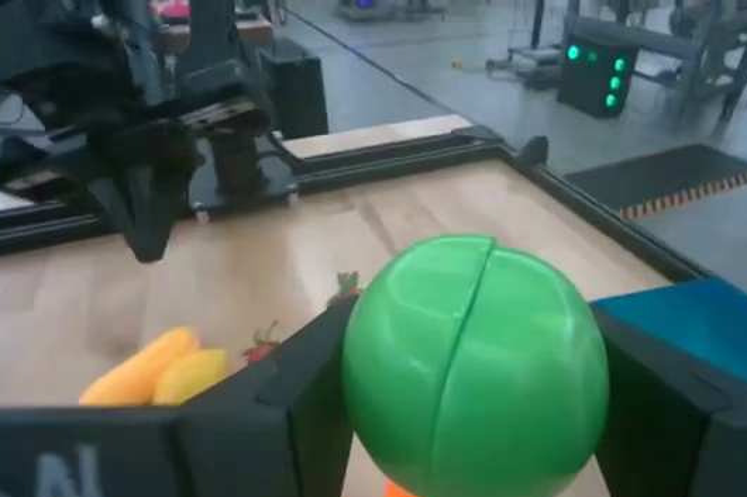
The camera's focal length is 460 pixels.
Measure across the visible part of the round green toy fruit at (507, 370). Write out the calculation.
Real size ≈ 4.4 cm
Opposite edges: (343, 370), (608, 370)
Size in the image = 608 - 343 = 265 px
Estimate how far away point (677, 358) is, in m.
0.07
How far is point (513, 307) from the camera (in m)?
0.07
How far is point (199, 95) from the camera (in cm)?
26.7
